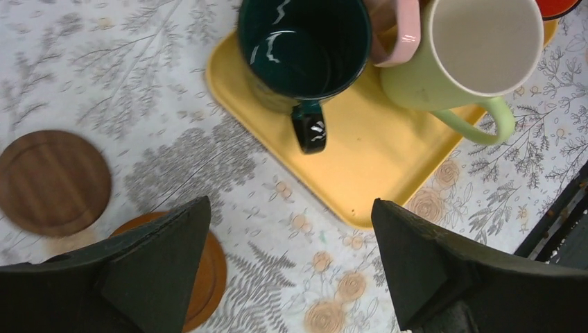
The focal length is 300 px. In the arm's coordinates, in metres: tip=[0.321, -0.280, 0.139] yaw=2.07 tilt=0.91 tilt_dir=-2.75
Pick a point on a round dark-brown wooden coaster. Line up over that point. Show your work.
Round dark-brown wooden coaster: pixel (55, 182)
Where the gripper would land: (274, 194)
Gap right in the image ≈ -0.183 m
Gap up in the image ≈ 0.010 m
Image right, in the arm's axes = (cos(yaw), sin(yaw)) = (cos(2.07), sin(2.07)) = (-0.479, 0.878)
Image up, in the arm's axes = (-sin(yaw), cos(yaw)) = (-0.878, -0.479)
Move = gap right × image right + gap up × image up = -0.183 × (-0.479, 0.878) + 0.010 × (-0.878, -0.479) = (0.079, -0.165) m
Target = tip + move = (0.321, -0.280) + (0.079, -0.165) = (0.400, -0.445) m
Distance to move = √(0.079² + (-0.165)²) = 0.183 m
Lined up to begin with (within 0.02 m)? 0.183 ≥ 0.02, so no
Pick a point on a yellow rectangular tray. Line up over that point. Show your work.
Yellow rectangular tray: pixel (390, 143)
Where the gripper would land: (274, 194)
Gap right in the image ≈ 0.112 m
Gap up in the image ≈ 0.048 m
Image right, in the arm's axes = (cos(yaw), sin(yaw)) = (cos(2.07), sin(2.07)) = (-0.479, 0.878)
Image up, in the arm's axes = (-sin(yaw), cos(yaw)) = (-0.878, -0.479)
Move = gap right × image right + gap up × image up = 0.112 × (-0.479, 0.878) + 0.048 × (-0.878, -0.479) = (-0.096, 0.075) m
Target = tip + move = (0.321, -0.280) + (-0.096, 0.075) = (0.225, -0.205) m
Distance to move = √((-0.096)² + 0.075²) = 0.122 m
Lined up to begin with (within 0.02 m)? 0.122 ≥ 0.02, so no
